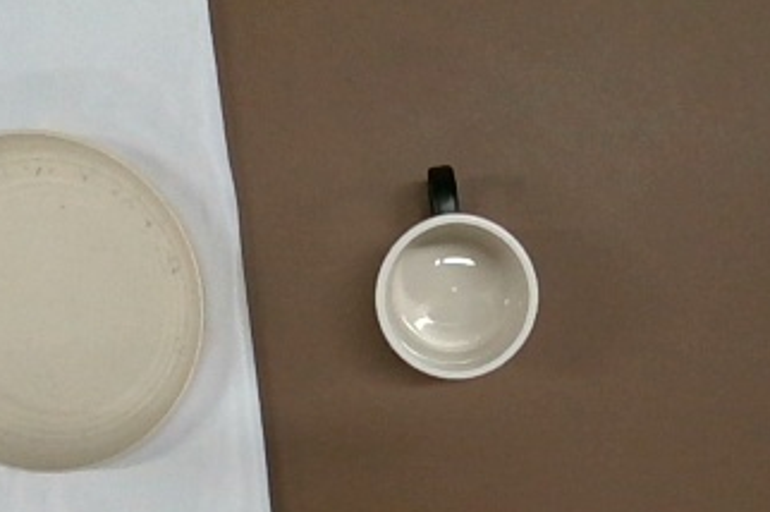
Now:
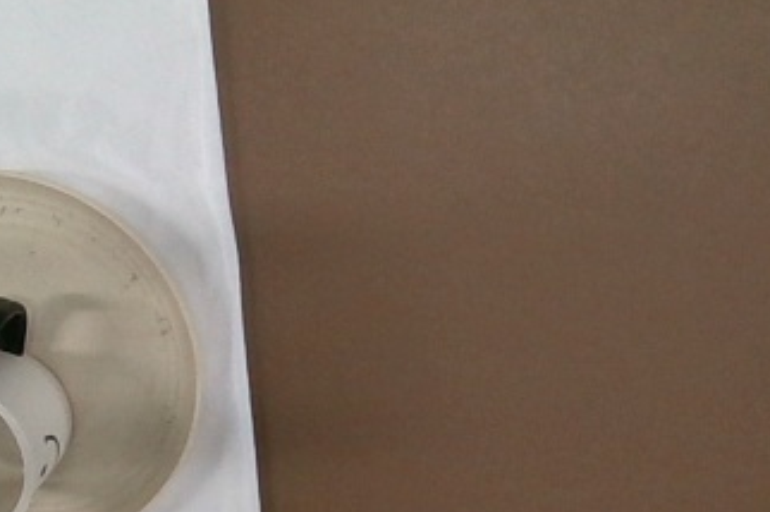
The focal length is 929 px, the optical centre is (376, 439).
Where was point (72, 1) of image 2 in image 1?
out of view
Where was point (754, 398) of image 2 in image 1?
[708, 311]
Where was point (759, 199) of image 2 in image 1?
[693, 128]
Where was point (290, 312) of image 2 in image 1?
[284, 250]
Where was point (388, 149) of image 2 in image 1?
[363, 102]
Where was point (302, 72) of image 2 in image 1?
[287, 41]
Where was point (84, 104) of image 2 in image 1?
[107, 77]
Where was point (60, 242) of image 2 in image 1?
[87, 195]
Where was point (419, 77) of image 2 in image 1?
[386, 39]
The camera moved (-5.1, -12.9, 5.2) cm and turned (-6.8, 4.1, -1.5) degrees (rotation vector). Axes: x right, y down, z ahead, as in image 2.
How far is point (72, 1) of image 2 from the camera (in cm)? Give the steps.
Same point in image 1: out of view, so can't triangulate
Estimated depth: about 49.7 cm
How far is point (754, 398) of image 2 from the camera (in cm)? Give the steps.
Same point in image 1: (708, 311)
Lens distortion: small
Without the rotation = (708, 311) rotated by (6.8, -4.1, 1.5) degrees = (646, 209)
Shift in y = 209 - 398 = -189 px
Pixels from centre = 209 - 439 = -230 px
Depth = (focal length * move down - pixels from centre * move ahead) / shift = (929 * (-12.9) - (-230) * 5.2) / (-189) = (-11984.1 - (-1196)) / (-189) = -10788.1 / (-189) = 57.1 cm
